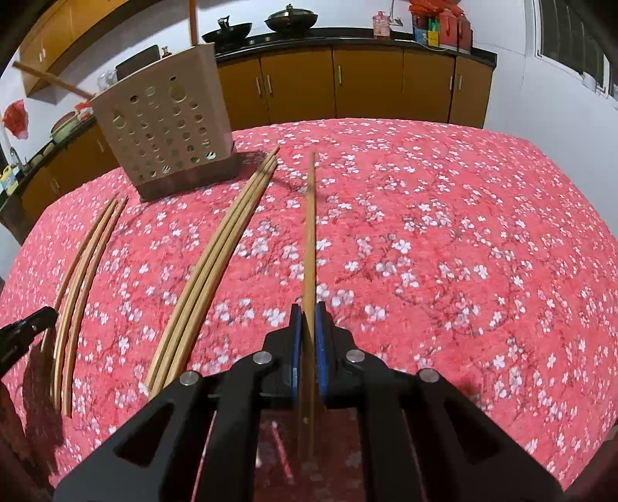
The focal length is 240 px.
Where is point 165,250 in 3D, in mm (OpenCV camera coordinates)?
(-119, -1, 174)

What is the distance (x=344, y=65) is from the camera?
3.224 ft

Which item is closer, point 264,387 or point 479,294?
point 264,387

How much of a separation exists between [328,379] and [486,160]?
0.33 m

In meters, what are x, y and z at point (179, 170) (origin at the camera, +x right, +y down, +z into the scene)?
(-0.135, -0.084, 0.214)

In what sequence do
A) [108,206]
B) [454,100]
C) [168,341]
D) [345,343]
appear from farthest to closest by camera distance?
[454,100]
[108,206]
[168,341]
[345,343]

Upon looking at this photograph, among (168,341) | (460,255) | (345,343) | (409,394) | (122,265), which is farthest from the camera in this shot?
(122,265)

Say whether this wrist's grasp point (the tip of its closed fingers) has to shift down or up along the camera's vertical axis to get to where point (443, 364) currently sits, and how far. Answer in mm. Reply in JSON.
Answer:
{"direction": "down", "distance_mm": 24}

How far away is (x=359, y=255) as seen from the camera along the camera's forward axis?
0.507ft

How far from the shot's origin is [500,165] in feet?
0.76

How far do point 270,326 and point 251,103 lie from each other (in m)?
1.32

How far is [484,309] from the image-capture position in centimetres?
11.7

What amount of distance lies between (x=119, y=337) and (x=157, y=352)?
47 mm

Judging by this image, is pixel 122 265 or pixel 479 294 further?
pixel 122 265

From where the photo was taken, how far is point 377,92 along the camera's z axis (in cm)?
111.5

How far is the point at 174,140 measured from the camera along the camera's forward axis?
0.613 ft

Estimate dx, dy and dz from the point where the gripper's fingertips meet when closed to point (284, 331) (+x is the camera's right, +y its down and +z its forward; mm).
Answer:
(-11, -2, -32)

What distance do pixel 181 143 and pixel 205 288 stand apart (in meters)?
0.15

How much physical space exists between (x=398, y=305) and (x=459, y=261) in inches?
2.39

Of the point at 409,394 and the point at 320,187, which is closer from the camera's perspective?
the point at 409,394

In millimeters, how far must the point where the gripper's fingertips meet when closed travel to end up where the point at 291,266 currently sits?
38

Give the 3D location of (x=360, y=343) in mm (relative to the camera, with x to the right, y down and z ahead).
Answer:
(27, 49, 117)

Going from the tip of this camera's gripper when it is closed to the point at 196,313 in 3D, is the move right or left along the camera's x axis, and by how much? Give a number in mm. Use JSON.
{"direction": "left", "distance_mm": 70}

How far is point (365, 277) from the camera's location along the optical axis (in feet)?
0.47

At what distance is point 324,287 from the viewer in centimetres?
14.1

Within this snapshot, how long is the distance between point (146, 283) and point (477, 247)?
256mm

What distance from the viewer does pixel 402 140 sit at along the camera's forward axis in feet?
0.87
